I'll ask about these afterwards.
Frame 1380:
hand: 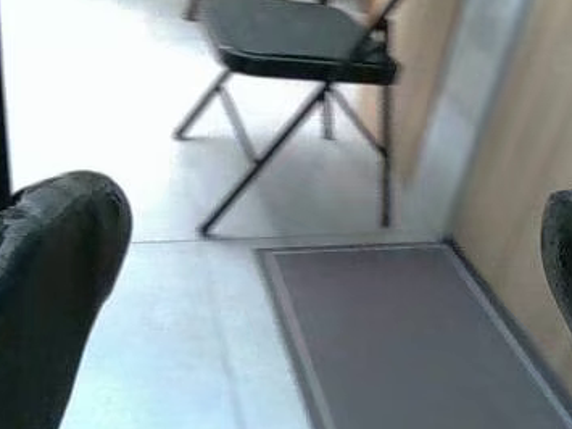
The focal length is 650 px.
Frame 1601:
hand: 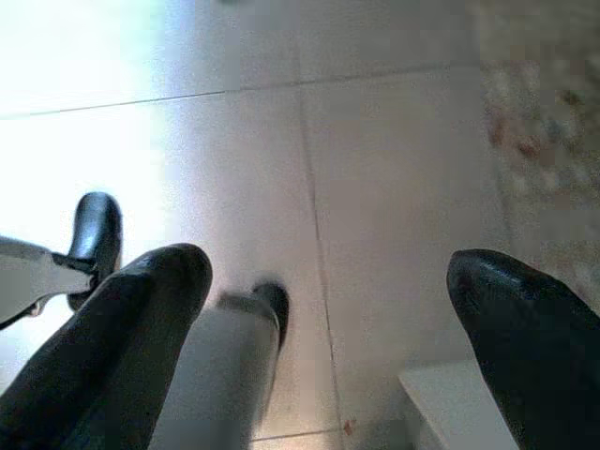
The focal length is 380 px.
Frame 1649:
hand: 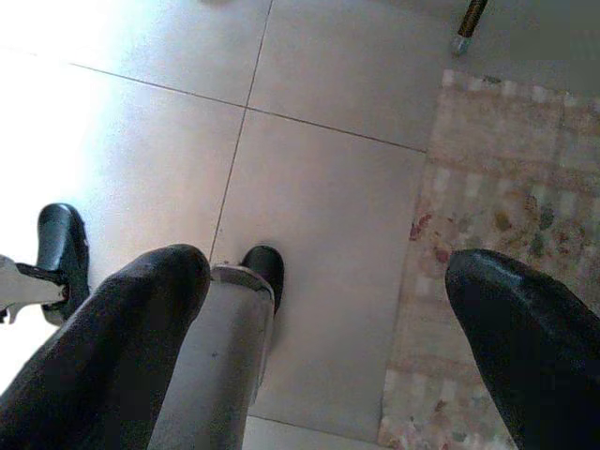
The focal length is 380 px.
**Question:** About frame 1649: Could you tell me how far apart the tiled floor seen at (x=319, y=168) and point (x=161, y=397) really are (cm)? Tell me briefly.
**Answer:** Roughly 54.3 cm in a straight line.

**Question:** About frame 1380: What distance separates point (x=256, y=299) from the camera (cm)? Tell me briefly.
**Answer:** It's 123.0 cm away.

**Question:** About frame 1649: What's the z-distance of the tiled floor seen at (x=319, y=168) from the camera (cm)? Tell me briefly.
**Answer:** Maybe 60.5 cm.

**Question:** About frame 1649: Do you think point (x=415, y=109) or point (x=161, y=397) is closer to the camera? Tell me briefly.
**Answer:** Looks like point (x=161, y=397).

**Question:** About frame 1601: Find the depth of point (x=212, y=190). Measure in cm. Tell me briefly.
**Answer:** Depth: 63.3 cm.

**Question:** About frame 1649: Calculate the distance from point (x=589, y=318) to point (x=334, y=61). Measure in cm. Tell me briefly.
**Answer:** approx 59.6 cm

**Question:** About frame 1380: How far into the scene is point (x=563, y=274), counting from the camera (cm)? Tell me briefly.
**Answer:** 9.9 cm.

